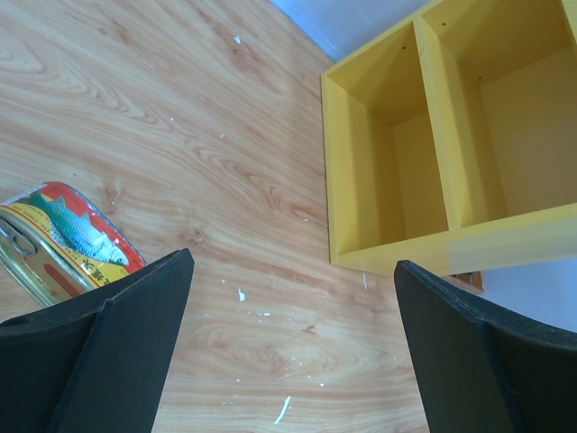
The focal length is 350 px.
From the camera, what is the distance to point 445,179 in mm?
427

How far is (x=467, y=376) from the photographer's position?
0.288 ft

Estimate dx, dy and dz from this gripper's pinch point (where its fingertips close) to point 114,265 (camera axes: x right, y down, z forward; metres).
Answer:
(-0.121, 0.013, 0.088)

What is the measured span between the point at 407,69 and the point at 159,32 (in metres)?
0.407

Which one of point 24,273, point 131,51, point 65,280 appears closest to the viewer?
point 65,280

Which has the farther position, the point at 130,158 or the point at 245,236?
the point at 245,236

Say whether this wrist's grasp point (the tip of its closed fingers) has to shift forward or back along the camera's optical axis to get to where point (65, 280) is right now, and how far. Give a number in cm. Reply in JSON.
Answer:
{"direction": "forward", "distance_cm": 8.0}

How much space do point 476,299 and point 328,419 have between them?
41.1cm

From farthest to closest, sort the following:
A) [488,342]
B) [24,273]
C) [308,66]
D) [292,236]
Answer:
1. [308,66]
2. [292,236]
3. [24,273]
4. [488,342]

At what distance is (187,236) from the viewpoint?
1.185 ft

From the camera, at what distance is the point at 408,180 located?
2.339ft

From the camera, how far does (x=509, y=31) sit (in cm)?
52.9

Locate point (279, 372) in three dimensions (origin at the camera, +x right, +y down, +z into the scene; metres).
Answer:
(-0.017, 0.175, 0.403)

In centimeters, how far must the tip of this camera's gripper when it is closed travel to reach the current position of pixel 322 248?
36.9

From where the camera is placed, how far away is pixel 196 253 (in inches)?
14.28

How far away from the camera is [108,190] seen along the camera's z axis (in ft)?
1.030

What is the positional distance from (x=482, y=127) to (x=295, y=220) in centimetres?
37.5

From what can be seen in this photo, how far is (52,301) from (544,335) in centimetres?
30.0

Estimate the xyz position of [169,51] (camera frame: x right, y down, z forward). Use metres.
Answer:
(-0.143, -0.192, 0.400)

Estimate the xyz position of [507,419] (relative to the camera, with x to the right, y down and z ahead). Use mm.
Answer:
(45, 42, 73)

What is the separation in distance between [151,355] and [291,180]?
16.05 inches

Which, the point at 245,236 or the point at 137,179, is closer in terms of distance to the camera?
the point at 137,179

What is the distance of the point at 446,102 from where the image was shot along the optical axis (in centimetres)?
48.8

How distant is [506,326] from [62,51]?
39.0 centimetres

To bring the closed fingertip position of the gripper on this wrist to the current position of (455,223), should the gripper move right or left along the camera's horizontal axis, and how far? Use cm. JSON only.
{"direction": "right", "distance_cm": 18.8}

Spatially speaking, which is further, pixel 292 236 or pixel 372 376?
pixel 372 376

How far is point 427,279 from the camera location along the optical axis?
117 mm
